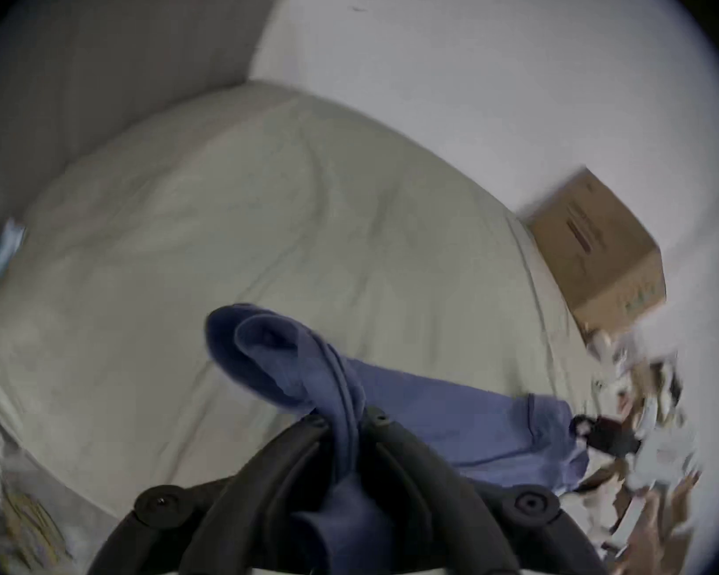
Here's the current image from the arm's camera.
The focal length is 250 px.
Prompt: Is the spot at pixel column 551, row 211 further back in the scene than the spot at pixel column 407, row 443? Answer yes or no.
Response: yes

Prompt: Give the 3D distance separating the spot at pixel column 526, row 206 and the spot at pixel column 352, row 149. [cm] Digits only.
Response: 104.6

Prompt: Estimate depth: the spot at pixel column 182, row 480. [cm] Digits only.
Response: 11.8

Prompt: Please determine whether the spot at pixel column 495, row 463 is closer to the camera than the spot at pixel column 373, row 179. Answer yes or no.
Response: yes

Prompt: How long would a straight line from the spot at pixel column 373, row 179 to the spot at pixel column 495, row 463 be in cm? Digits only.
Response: 54.0

